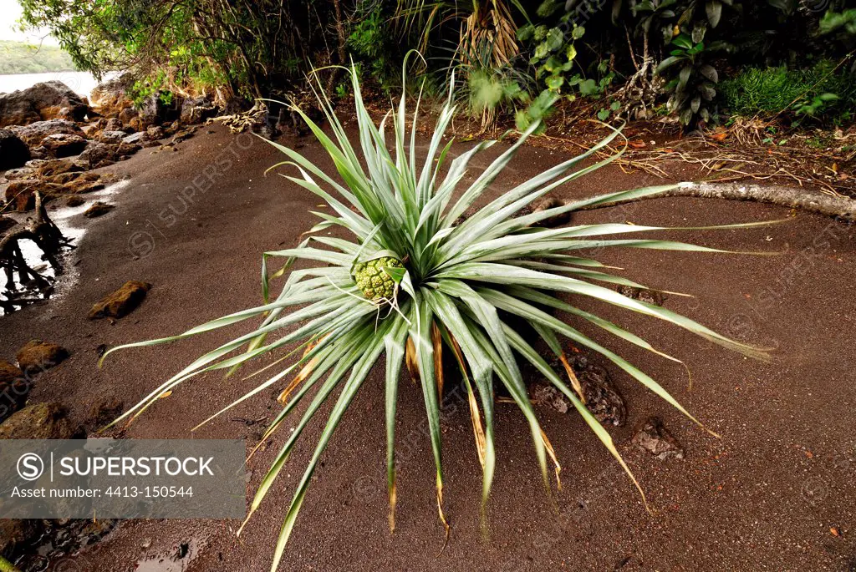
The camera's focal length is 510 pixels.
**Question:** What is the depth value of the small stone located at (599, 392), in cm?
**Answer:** The small stone located at (599, 392) sits about 157.5 centimeters away.

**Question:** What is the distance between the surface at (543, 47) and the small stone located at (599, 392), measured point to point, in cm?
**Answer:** I'd say 269.6 centimeters.

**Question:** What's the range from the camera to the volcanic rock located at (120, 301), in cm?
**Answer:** Approximately 249.4 centimeters.

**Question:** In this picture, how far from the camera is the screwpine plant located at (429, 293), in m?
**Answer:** 1.483 meters from the camera.

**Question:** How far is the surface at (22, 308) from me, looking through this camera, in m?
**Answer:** Maybe 2.698 meters.

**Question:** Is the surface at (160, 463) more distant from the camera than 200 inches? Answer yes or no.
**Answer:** No.

